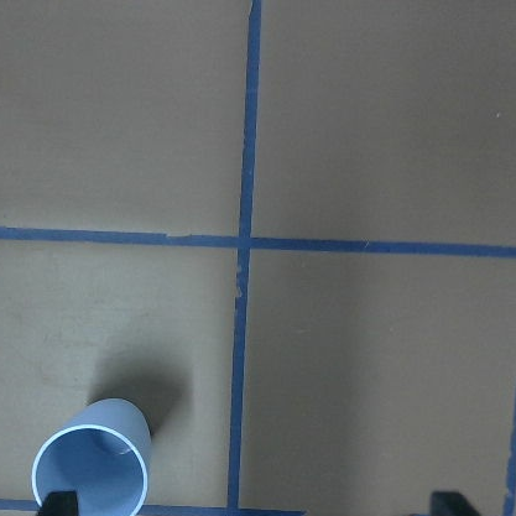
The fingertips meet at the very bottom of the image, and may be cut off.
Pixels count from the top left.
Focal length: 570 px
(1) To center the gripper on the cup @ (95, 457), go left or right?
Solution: Left, as far as I can tell.
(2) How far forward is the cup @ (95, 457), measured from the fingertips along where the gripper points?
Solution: 12.3 in in the pointing direction.
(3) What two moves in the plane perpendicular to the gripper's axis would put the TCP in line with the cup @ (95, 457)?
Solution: Go 4.2 in left and 4.4 in down.
